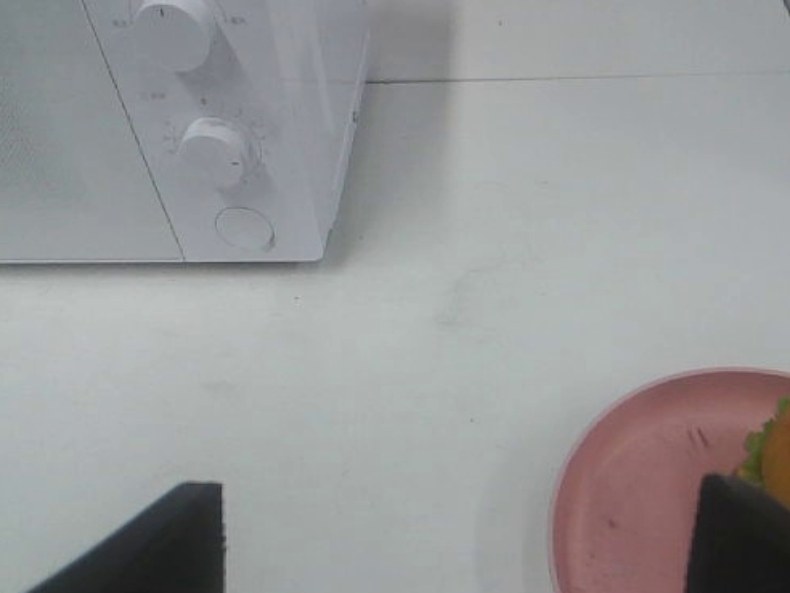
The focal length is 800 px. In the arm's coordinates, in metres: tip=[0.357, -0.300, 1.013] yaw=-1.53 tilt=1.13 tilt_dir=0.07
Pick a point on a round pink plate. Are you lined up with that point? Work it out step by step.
Round pink plate: at (635, 537)
Going straight down, the gripper lands: below the picture
Offset right in the picture: about 0.081 m
Offset up in the picture: about 0.138 m
Picture right, in the arm's axes = (cos(yaw), sin(yaw)) = (cos(-1.53), sin(-1.53)) = (0.041, -0.999)
Picture up, in the arm's axes = (-sin(yaw), cos(yaw)) = (0.999, 0.041)
Move = offset right * picture right + offset up * picture up = 0.081 * (0.041, -0.999) + 0.138 * (0.999, 0.041) = (0.141, -0.075) m
Goal = tip + move = (0.357, -0.300) + (0.141, -0.075) = (0.498, -0.375) m
Distance to move = sqrt(0.141^2 + (-0.075)^2) = 0.160 m
Lined up (within 0.02 m)? 0.160 >= 0.02, so no
